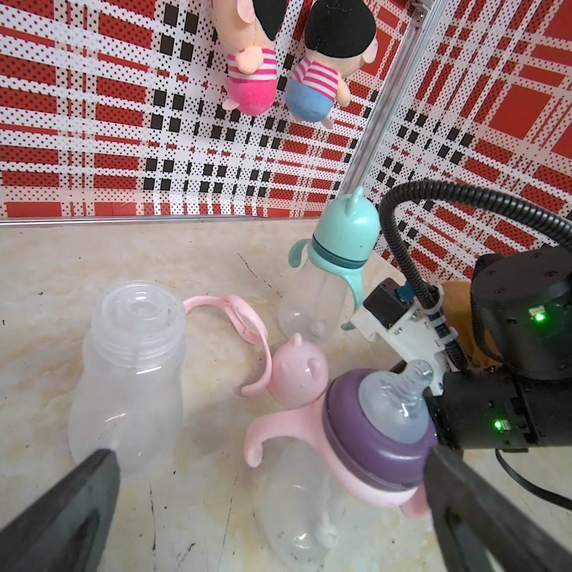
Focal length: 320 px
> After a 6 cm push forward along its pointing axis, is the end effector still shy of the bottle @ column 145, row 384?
yes
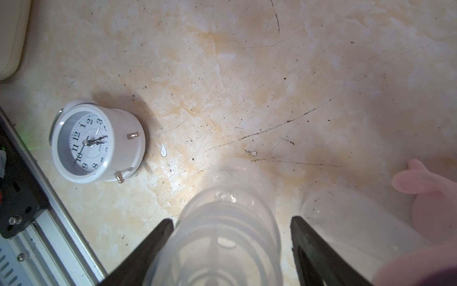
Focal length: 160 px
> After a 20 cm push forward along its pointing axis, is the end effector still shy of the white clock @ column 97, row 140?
no
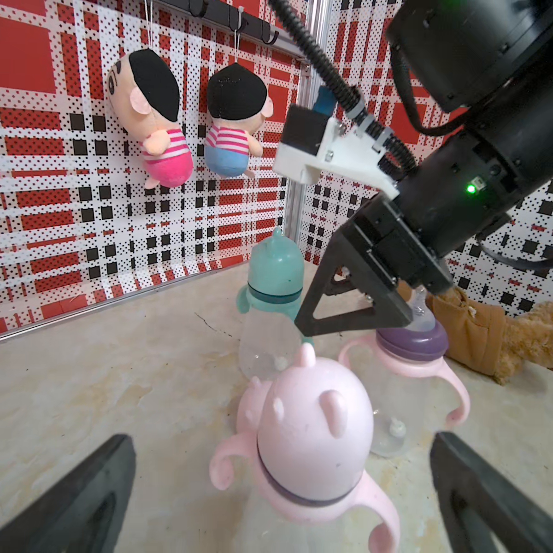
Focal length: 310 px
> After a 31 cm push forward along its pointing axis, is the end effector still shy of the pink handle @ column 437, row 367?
no
